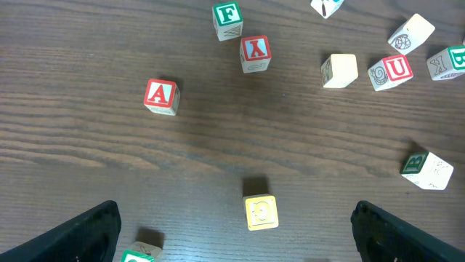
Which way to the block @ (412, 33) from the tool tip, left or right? right
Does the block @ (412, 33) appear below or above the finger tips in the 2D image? above
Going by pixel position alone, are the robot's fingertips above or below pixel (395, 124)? below
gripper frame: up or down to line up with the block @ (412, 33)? up
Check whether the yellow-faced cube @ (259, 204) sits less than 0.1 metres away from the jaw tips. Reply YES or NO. NO
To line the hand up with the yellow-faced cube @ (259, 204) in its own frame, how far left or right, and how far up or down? right: 0.025 metres, then down: 0.095 metres
